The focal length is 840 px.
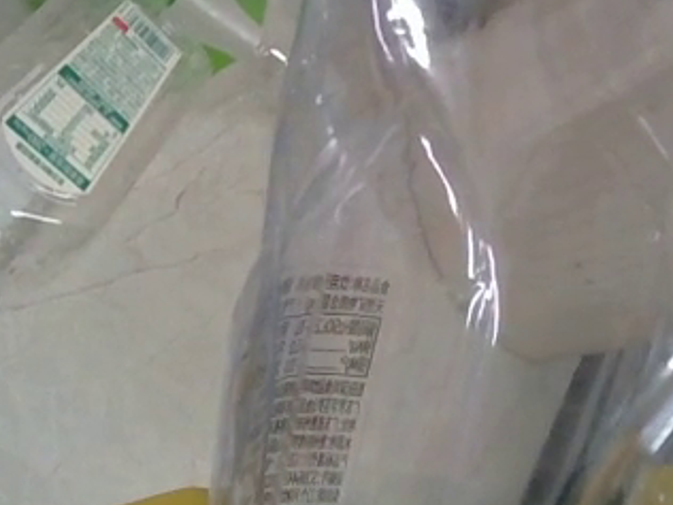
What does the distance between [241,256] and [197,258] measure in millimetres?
25

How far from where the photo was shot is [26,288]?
0.29m

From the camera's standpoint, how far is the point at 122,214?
33.2cm

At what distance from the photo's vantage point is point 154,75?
0.28m

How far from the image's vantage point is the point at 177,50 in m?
0.29

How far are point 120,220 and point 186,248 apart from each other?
0.03 meters

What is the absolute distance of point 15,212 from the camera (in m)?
0.24

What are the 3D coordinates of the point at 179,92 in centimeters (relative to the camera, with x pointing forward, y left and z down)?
(29.1, 5.4, -5.5)

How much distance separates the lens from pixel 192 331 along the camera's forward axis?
34.1cm

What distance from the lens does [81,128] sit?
0.842 feet

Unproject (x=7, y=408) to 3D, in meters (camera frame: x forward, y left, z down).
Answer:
(0.277, 0.104, 0.049)

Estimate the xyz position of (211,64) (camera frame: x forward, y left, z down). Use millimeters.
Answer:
(344, 51, -77)

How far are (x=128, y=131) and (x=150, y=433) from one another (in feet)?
0.37

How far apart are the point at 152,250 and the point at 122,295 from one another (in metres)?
0.02

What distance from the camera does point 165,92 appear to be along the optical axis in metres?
0.28

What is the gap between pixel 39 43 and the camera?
0.27 metres
